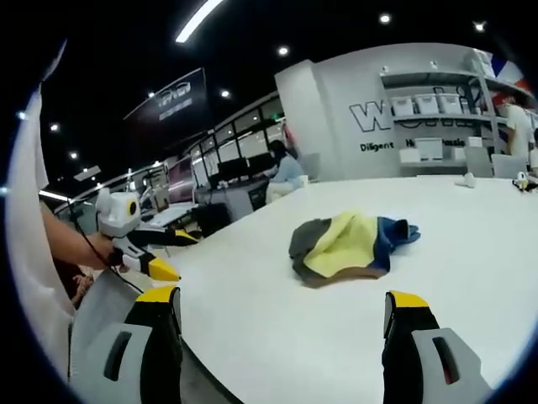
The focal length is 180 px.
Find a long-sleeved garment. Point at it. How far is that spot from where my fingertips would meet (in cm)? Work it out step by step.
Where the fingertips would meet: pixel (293, 282), depth ~ 12.8 cm
Long-sleeved garment: pixel (290, 170), depth ~ 229.1 cm
Ahead = object depth - fingertip depth = 229.1 - 12.8 = 216.3 cm
Right of the fingertips ~ 14.1 cm
Down from the fingertips ~ -57.5 cm
Distance = sqrt(ahead**2 + right**2 + down**2) = sqrt(216.3**2 + 14.1**2 + (-57.5)**2) = 224.3 cm
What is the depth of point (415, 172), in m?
1.905
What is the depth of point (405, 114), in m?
1.446
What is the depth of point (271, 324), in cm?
24.2
